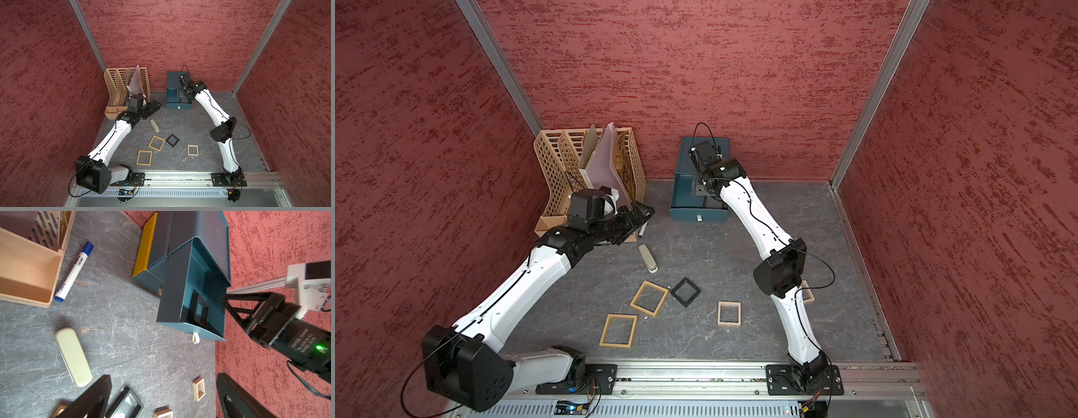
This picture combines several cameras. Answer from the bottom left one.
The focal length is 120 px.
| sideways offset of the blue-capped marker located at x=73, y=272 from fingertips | 19.0 centimetres left. |
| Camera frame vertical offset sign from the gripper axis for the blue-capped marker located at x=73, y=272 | Up. |
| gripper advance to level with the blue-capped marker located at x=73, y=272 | 19.1 centimetres. |
